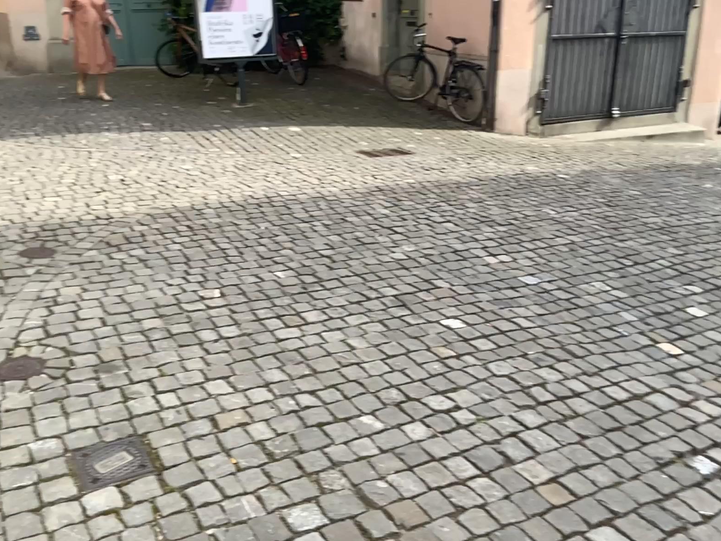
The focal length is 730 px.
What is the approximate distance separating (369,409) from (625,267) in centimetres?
231

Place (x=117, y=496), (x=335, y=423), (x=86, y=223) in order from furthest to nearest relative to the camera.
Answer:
(x=86, y=223), (x=335, y=423), (x=117, y=496)

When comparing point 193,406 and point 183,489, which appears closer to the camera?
point 183,489

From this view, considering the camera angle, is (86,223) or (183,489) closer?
(183,489)

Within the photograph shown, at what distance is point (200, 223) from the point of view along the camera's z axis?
463 cm

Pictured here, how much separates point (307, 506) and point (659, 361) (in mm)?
1807

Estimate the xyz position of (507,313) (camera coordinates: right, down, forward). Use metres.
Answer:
(0.71, 0.21, 3.56)

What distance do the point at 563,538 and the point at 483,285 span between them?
1963 mm

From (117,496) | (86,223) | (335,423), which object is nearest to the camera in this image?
(117,496)

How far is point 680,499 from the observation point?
2.26 metres

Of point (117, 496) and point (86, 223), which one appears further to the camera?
point (86, 223)

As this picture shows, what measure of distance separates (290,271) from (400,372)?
122cm

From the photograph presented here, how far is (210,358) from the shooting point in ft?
9.63

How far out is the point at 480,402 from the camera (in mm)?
2720

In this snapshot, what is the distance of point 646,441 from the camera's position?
2554 millimetres

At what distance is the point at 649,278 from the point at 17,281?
3385mm

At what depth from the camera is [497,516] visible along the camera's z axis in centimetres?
212

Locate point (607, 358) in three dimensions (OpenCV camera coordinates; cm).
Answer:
(105, 37, 316)

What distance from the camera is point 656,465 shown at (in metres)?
2.42

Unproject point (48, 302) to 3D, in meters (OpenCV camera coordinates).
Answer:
(-1.46, 0.15, 3.39)

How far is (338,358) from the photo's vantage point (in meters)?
3.01

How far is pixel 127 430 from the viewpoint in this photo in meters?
2.43

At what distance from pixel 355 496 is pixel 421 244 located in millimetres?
2525
